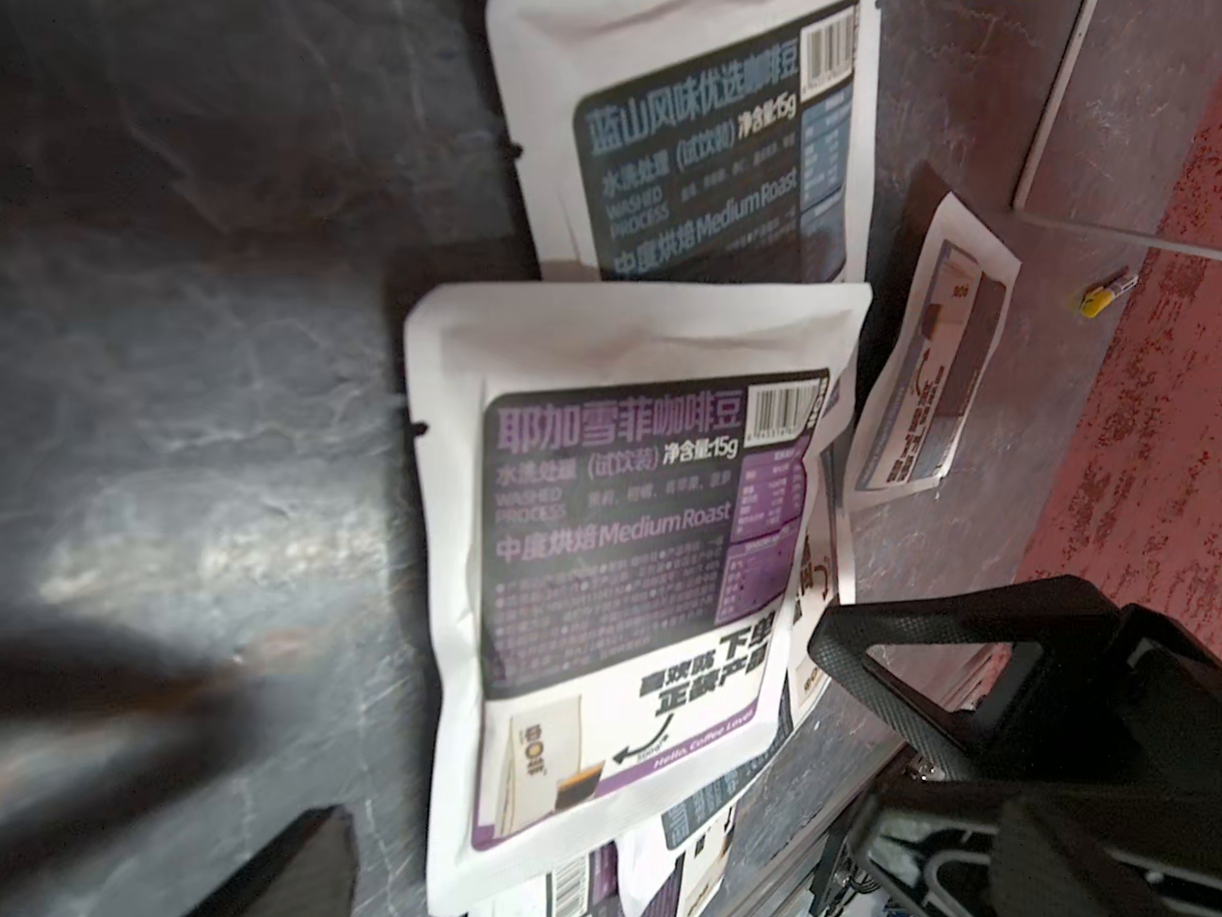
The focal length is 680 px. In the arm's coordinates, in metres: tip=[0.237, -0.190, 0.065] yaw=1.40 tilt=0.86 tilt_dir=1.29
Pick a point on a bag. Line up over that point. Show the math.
Bag: pixel (612, 410)
Spot straight below the gripper: (486, 665)
Offset right in the image ≈ 0.030 m
Offset up in the image ≈ 0.038 m
Image right, in the arm's axes = (cos(yaw), sin(yaw)) = (cos(1.40), sin(1.40)) = (0.170, 0.985)
Image up, in the arm's axes = (-sin(yaw), cos(yaw)) = (-0.985, 0.170)
Move = offset right · image right + offset up · image up = 0.030 · (0.170, 0.985) + 0.038 · (-0.985, 0.170) = (-0.032, 0.036) m
New position = tip + move = (0.237, -0.190) + (-0.032, 0.036) = (0.205, -0.154) m
Length of the move = √((-0.032)² + 0.036²) = 0.048 m
Lined up before the move (within 0.02 m)? 0.048 ≥ 0.02, so no
